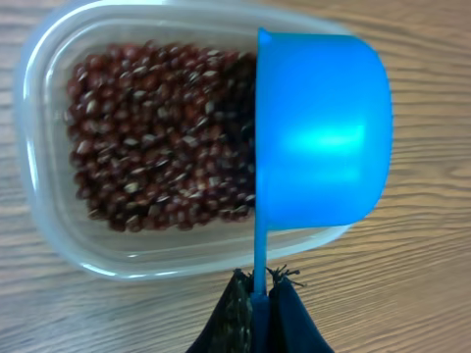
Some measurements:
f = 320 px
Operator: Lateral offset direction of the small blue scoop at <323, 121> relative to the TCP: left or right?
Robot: Right.
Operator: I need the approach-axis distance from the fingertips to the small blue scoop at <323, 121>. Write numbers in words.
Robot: Two centimetres.
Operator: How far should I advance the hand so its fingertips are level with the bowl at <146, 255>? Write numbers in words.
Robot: Nine centimetres.
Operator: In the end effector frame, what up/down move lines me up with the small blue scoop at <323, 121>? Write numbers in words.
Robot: Five centimetres up.
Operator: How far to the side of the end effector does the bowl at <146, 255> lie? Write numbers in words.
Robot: Eight centimetres left.
